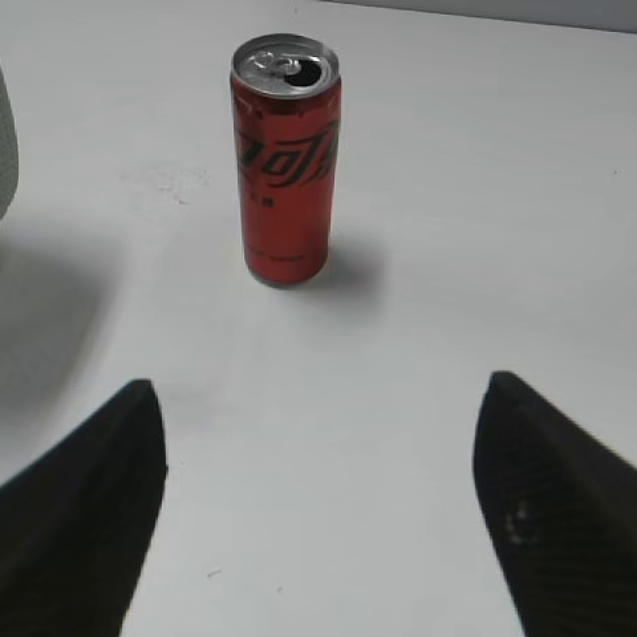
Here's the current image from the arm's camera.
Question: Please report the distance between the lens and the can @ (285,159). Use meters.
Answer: 0.326 m from the camera.

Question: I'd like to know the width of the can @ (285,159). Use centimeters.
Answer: Around 5.1 cm, I'd say.

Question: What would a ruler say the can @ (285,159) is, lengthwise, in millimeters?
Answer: It's about 145 mm long.

